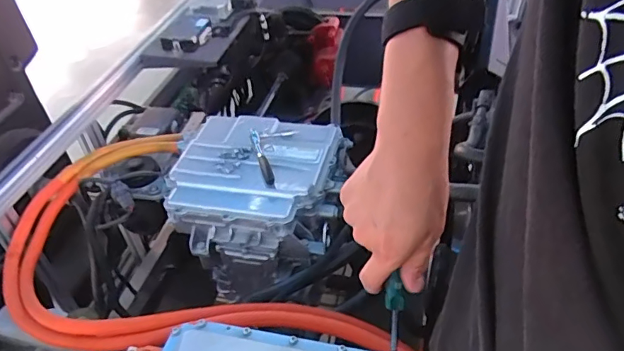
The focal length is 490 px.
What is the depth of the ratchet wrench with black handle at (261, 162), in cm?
82.7
